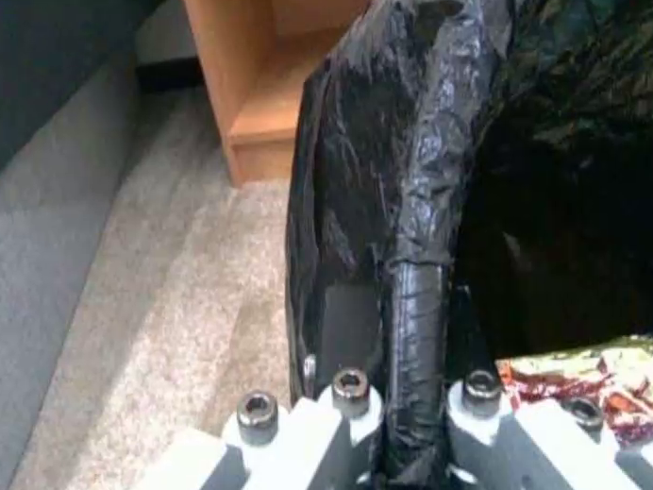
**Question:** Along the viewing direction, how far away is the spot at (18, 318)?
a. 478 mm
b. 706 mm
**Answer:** a

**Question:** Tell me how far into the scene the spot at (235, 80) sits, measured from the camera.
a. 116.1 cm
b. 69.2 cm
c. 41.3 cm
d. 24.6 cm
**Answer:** b

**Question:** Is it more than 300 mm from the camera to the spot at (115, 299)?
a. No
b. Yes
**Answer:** b

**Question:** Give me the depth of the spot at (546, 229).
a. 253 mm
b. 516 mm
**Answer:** a

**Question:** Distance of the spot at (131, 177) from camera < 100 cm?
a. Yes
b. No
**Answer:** a

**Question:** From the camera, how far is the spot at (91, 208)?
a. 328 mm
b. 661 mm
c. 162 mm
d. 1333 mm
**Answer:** b

